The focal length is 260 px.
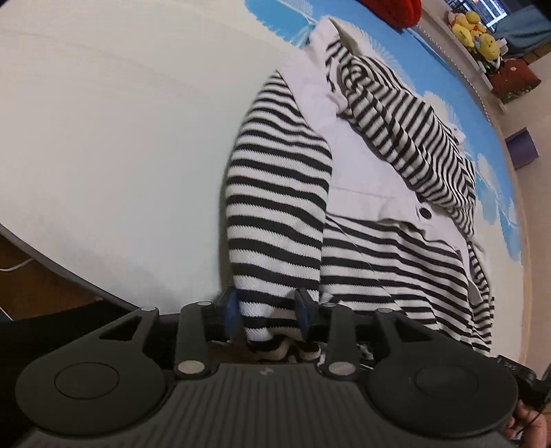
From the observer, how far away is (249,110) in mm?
238

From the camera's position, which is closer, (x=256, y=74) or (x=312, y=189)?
(x=312, y=189)

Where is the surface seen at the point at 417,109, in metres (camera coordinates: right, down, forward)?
(0.227, -0.187, 0.313)

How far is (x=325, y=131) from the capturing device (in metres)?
0.26

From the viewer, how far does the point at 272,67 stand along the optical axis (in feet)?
0.90

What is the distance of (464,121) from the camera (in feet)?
2.02

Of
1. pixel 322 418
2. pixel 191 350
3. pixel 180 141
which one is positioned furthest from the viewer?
pixel 180 141

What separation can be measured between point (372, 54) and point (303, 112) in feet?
0.84

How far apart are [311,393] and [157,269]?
0.501 ft

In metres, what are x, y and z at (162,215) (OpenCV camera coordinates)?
(-0.081, -0.012, 0.183)

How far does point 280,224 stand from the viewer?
0.583 feet

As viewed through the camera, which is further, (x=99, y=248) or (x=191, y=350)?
(x=99, y=248)

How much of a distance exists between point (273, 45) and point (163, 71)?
0.548ft

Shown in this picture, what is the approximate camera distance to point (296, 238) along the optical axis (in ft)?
0.58

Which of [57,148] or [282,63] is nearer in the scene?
[57,148]

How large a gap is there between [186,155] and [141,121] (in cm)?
5.5

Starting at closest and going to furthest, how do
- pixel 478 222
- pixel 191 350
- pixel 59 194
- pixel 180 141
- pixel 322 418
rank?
pixel 322 418, pixel 191 350, pixel 59 194, pixel 180 141, pixel 478 222

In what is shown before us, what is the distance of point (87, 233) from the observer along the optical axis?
15.5 cm

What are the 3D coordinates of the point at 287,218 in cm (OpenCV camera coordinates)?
(1.3, -0.9, 18.1)

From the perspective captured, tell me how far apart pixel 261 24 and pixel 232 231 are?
338mm

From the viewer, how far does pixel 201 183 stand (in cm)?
20.2

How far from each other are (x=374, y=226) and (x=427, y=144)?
0.19 m

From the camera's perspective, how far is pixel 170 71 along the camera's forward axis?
0.21m
